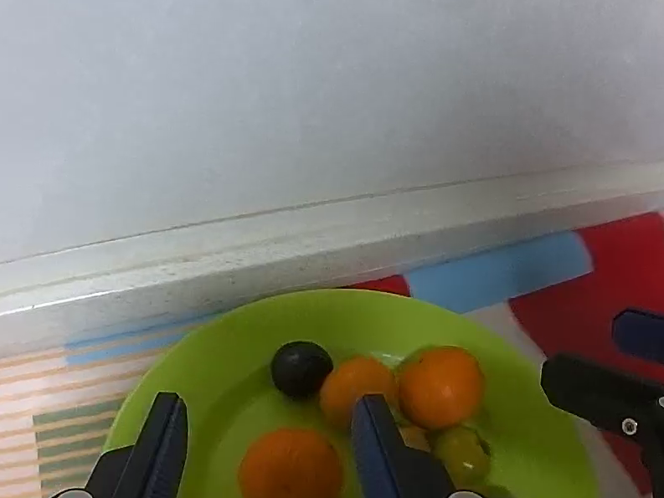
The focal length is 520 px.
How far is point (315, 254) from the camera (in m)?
0.267
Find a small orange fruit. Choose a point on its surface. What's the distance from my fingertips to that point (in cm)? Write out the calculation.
Where the fingertips would meet: at (268, 410), depth ~ 13.1 cm
Small orange fruit: at (361, 375), depth ~ 22.0 cm
Forward = object depth - fingertip depth = 22.0 - 13.1 = 8.9 cm
Right of the fingertips ~ 4.0 cm
Down from the fingertips ~ 0.8 cm
Distance = sqrt(forward**2 + right**2 + down**2) = sqrt(8.9**2 + 4.0**2 + 0.8**2) = 9.8 cm
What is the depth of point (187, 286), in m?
0.254
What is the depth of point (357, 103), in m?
0.231
